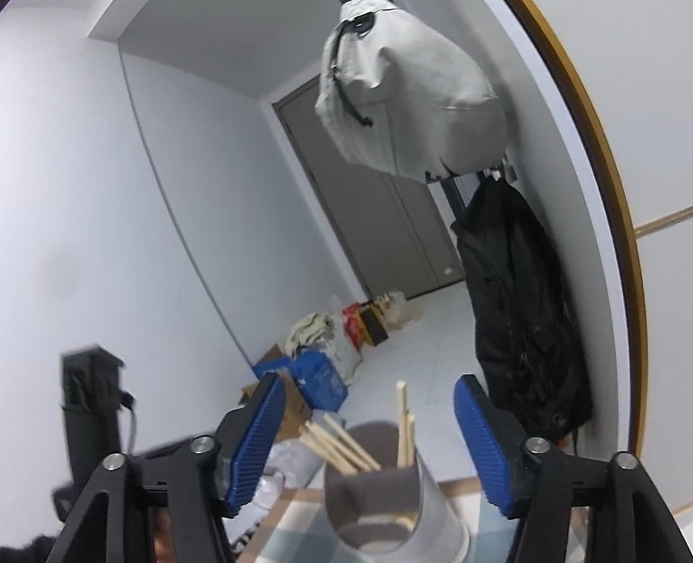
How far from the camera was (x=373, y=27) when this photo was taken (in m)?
0.288

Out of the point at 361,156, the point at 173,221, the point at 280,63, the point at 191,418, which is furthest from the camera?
the point at 280,63

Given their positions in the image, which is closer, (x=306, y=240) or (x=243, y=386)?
(x=243, y=386)

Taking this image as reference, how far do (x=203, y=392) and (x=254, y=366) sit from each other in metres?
0.349

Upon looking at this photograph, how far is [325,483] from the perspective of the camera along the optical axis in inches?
11.42

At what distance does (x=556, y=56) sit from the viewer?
0.169m

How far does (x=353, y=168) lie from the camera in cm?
248.5

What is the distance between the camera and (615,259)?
0.199m

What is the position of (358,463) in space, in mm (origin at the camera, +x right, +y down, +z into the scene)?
(10, 190, 304)

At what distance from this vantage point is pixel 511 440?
0.244 feet

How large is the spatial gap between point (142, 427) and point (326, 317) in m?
1.041

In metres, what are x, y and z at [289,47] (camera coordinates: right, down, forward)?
(-0.530, -2.024, 2.265)

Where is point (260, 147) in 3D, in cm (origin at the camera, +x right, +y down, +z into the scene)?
(-66.3, -101.9, 227.8)

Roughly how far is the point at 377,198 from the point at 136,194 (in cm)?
177.1

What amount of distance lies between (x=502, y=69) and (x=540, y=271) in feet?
0.845

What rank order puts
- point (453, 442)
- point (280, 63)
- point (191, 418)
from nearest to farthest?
point (453, 442) → point (191, 418) → point (280, 63)

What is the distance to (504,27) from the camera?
0.569 ft

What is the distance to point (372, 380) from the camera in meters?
1.650

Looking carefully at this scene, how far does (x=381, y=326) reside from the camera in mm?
2082

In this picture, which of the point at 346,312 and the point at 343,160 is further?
the point at 343,160

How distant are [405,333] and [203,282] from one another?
4.080 feet

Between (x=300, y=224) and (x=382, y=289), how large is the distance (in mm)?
883

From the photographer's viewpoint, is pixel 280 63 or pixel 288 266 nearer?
pixel 288 266
